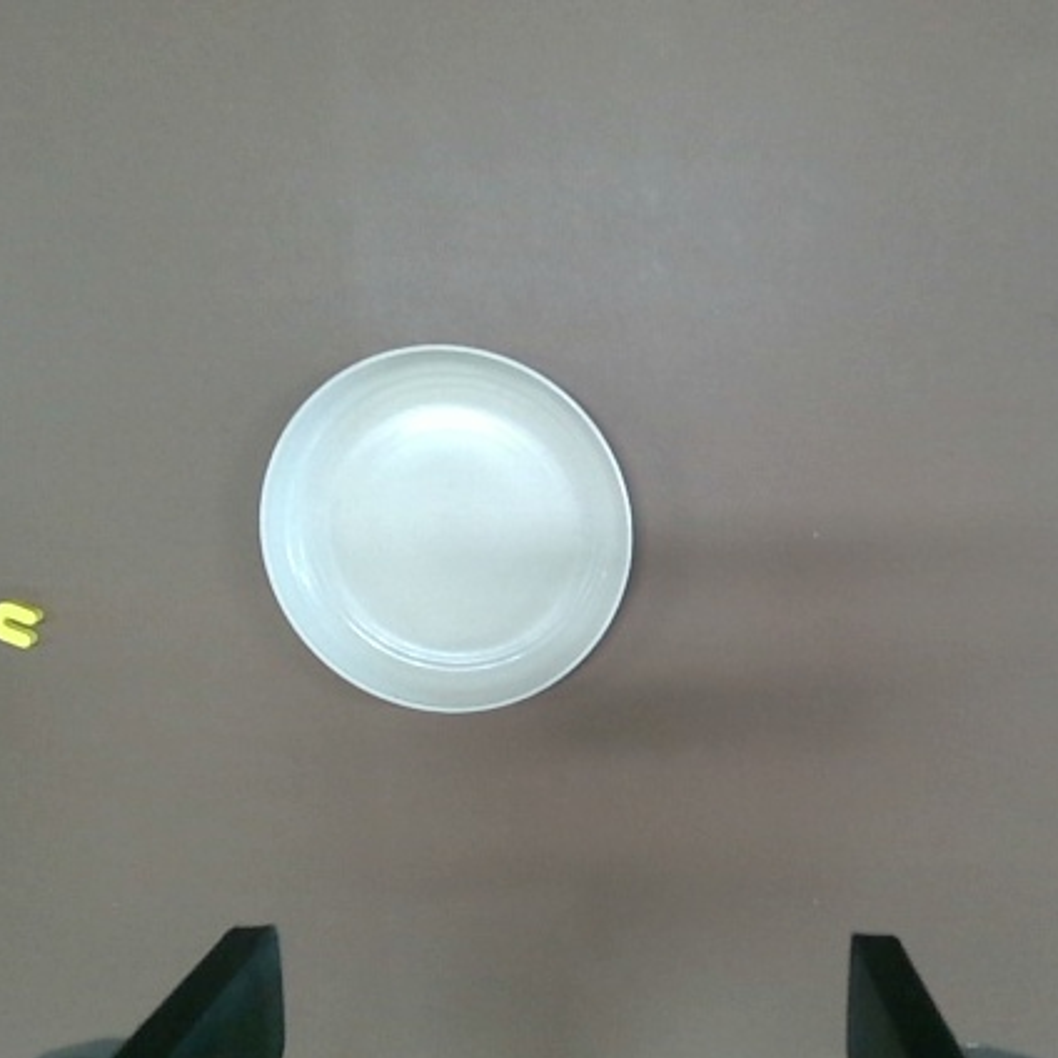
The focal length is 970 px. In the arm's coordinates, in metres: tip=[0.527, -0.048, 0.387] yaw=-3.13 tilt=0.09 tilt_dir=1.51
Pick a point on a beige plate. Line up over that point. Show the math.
Beige plate: at (442, 525)
Where the gripper would land: (614, 572)
Gap right in the picture ~ -0.095 m
Gap up in the picture ~ 0.025 m
Picture right, in the arm's axes = (cos(yaw), sin(yaw)) = (cos(-3.13), sin(-3.13)) = (-1.000, -0.012)
Picture up, in the arm's axes = (-sin(yaw), cos(yaw)) = (0.012, -1.000)
Move = gap right * picture right + gap up * picture up = -0.095 * (-1.000, -0.012) + 0.025 * (0.012, -1.000) = (0.095, -0.024) m
New position = tip + move = (0.527, -0.048) + (0.095, -0.024) = (0.622, -0.072) m
Distance to move = sqrt(0.095**2 + (-0.024)**2) = 0.098 m
Lined up before the move (within 0.02 m)? 0.098 >= 0.02, so no
